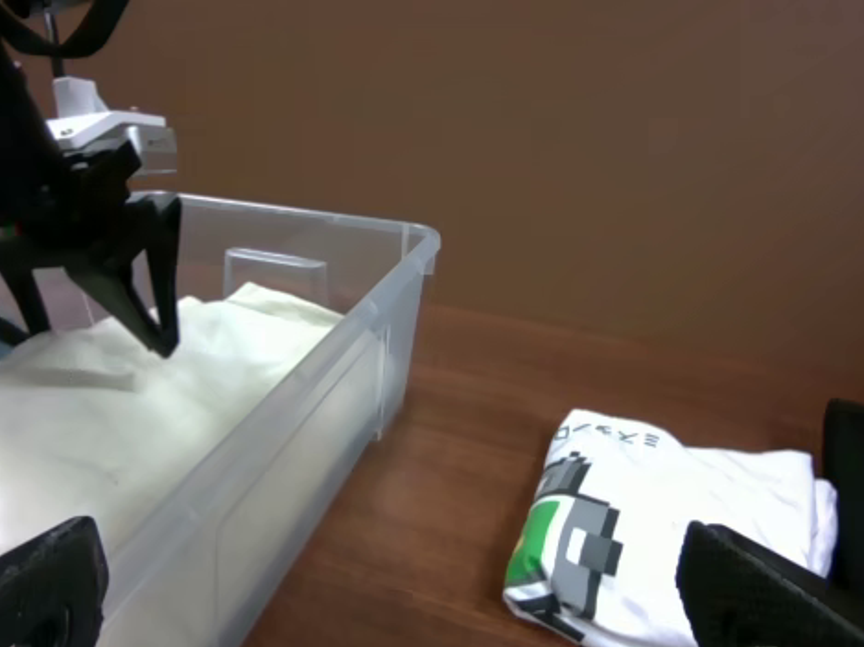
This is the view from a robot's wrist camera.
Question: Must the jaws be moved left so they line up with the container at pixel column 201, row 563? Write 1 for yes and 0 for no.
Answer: 1

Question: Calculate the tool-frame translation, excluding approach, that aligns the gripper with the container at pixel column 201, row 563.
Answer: left: 74 millimetres and down: 93 millimetres

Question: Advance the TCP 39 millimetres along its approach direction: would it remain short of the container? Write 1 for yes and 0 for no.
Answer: 1

